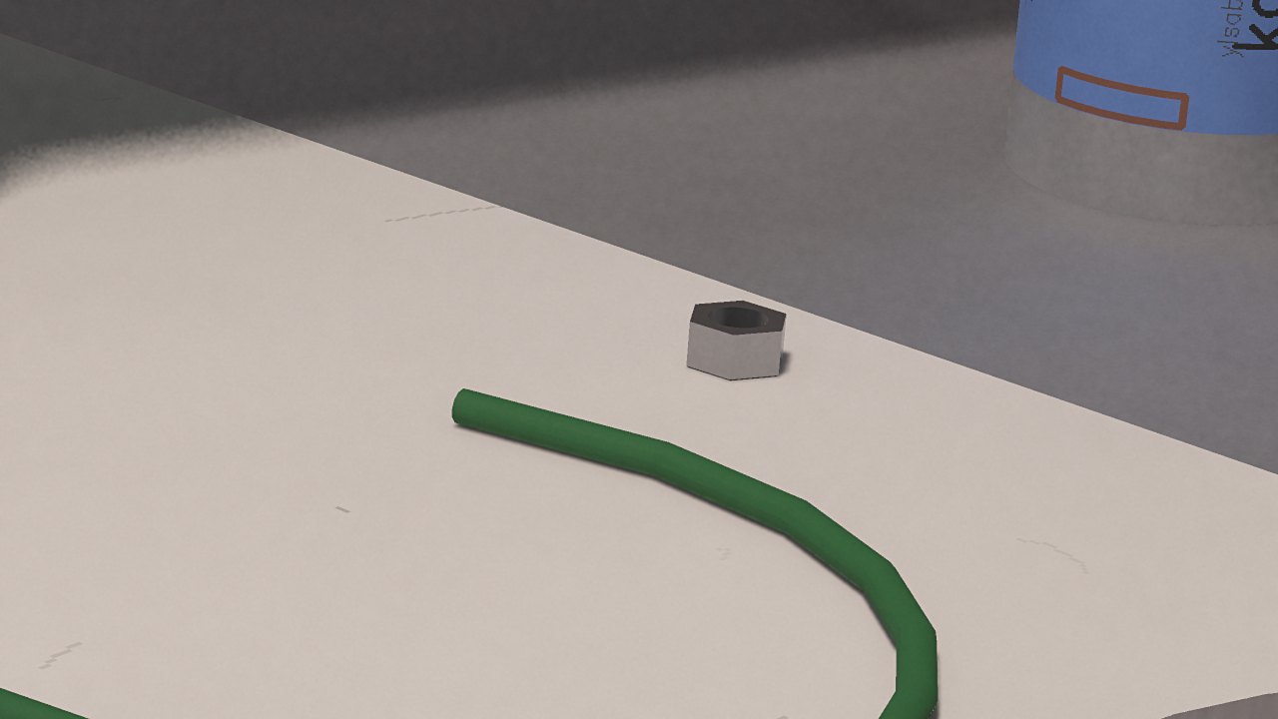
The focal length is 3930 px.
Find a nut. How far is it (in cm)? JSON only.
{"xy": [736, 340], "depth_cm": 53.8}
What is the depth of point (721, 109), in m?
0.665
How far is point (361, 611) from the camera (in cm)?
46.0
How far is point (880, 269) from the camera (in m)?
0.592
